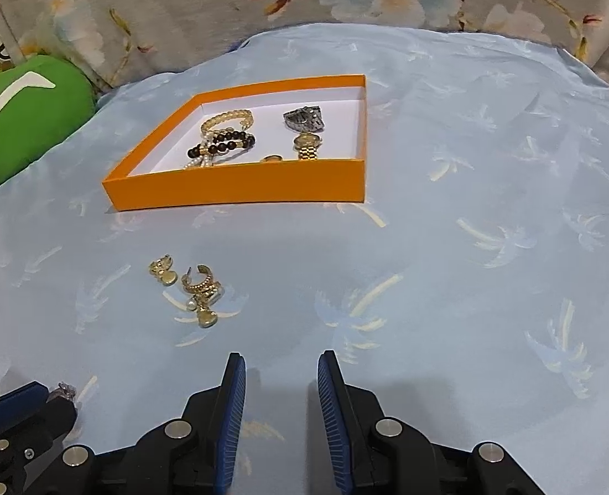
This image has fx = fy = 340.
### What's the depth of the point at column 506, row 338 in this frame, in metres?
About 0.134 metres.

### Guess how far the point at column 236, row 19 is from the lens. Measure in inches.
Looks like 19.1 inches.

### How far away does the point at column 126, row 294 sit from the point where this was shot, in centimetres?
About 18.6 centimetres from the camera.

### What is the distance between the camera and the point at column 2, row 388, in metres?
The camera is 0.138 metres from the point at column 2, row 388.

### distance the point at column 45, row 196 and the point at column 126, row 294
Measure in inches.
I get 10.8 inches.

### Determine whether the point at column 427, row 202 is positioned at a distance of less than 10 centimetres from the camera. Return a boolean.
false

